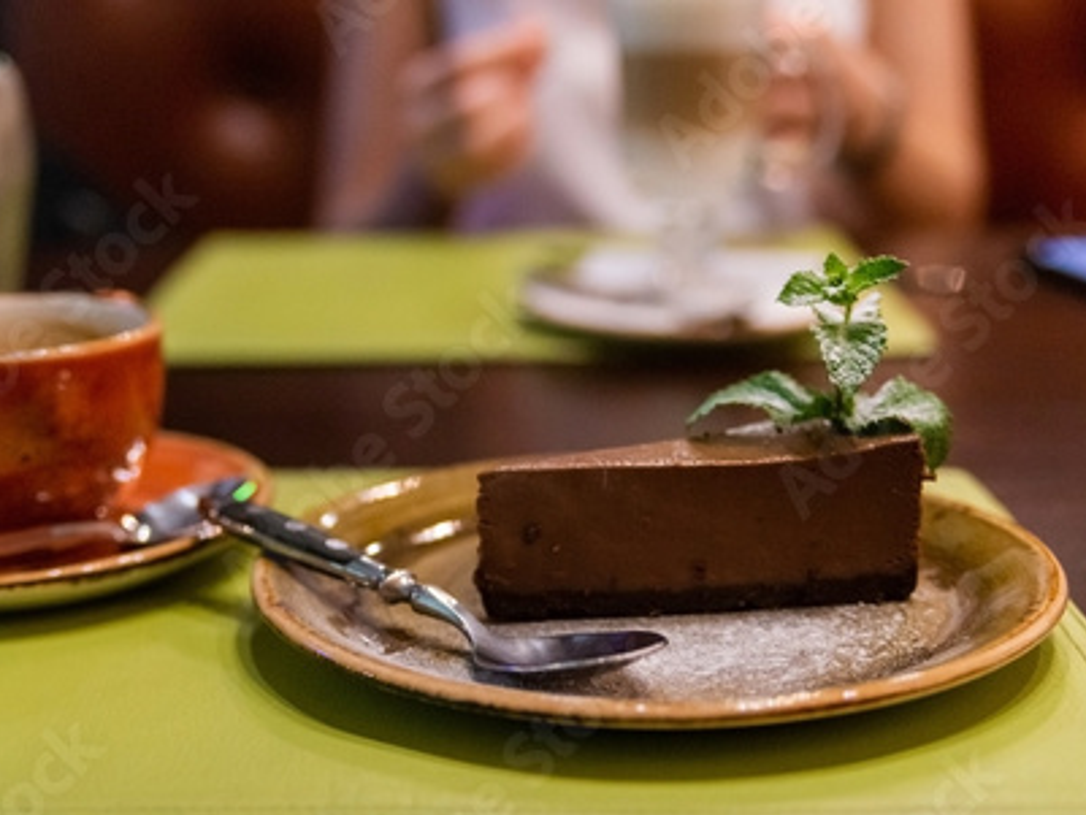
Q: How long would the gold ceramic plate near (700, 653) be if I held it up to a ruler?
A: Approx. 0.202 meters
Q: How broad is the mint sprig?
A: Approx. 0.064 meters
Q: How long is the slice of chocolate cheesecake in reality?
A: Approx. 0.119 meters
